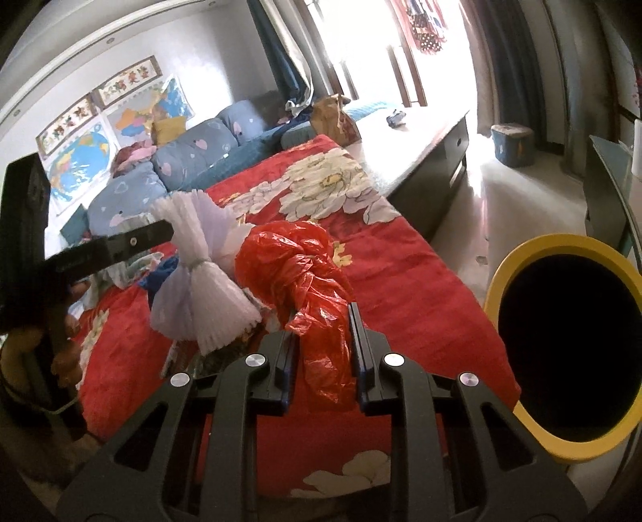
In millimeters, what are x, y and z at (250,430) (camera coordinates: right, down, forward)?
(-18, 46, 51)

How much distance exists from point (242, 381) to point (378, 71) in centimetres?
282.8

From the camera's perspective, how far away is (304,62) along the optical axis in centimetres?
211.9

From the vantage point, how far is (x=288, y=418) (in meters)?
0.136

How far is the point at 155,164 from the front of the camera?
207.7 centimetres

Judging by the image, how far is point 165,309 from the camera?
0.601ft

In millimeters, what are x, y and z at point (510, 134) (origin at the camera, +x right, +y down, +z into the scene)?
(1200, -768, 1082)

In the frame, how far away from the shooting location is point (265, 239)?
151 millimetres

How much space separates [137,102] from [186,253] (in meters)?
3.187

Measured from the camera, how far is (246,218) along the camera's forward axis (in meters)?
0.410

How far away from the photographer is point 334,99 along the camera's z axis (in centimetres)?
95.5

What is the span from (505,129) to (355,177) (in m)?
1.577

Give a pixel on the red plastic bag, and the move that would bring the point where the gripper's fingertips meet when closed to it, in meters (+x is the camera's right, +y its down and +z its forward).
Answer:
(297, 261), offset (-0.014, -0.033, 0.009)

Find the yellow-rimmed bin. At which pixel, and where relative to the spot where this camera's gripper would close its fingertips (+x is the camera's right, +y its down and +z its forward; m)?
(496, 277), offset (0.187, -0.013, 0.088)

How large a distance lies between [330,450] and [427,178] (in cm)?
88.4

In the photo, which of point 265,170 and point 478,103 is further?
point 478,103

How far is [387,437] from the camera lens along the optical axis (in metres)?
0.108

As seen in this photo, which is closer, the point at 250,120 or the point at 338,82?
the point at 338,82

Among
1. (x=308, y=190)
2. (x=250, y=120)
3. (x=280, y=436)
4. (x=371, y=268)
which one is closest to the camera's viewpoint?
(x=280, y=436)
